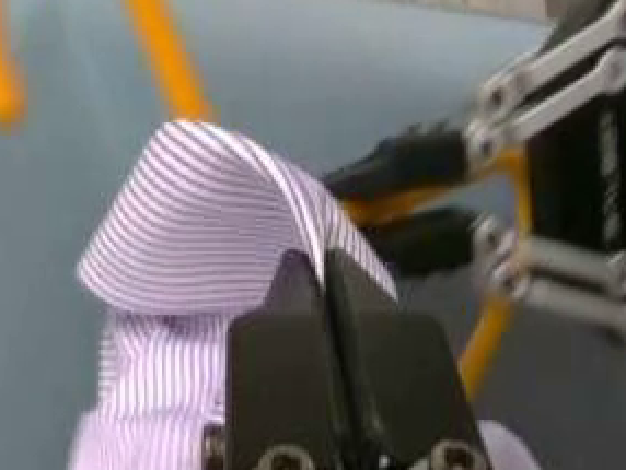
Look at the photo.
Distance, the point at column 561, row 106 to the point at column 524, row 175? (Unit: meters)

0.021

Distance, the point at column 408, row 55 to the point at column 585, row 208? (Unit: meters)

0.414

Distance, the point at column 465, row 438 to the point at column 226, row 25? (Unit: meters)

0.622

